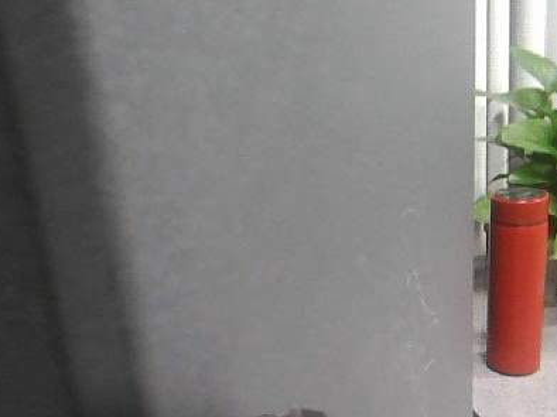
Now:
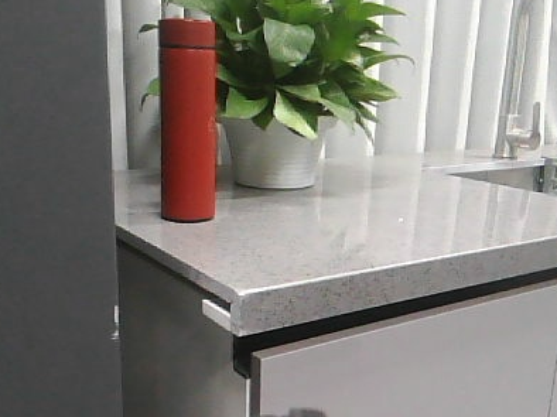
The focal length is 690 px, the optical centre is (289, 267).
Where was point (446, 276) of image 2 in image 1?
out of view
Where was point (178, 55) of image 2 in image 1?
[511, 233]
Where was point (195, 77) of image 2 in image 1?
[527, 250]
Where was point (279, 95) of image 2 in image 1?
out of view
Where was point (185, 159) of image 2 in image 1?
[513, 320]
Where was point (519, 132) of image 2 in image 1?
out of view
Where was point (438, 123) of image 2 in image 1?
out of view
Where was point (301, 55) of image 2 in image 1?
out of view
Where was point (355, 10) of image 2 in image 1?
out of view
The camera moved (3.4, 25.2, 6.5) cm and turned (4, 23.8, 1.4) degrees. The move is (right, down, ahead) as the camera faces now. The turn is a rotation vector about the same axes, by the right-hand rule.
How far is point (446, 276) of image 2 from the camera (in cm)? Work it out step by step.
In image 1: out of view, so can't triangulate
Depth by eye ≈ 75.1 cm
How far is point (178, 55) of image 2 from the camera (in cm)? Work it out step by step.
In image 1: (511, 233)
Lens distortion: small
Without the rotation = (511, 233) rotated by (-4, -23.8, -1.4) degrees = (216, 281)
Parallax in y = 281 - 55 = 226 px
Pixels from centre = 281 - 267 = 14 px
Depth = (focal length * move down - pixels from centre * move ahead) / parallax = (690 * 25.2 - 14 * 6.5) / 226 = (17388 - 91) / 226 = 17297 / 226 = 76.5 cm
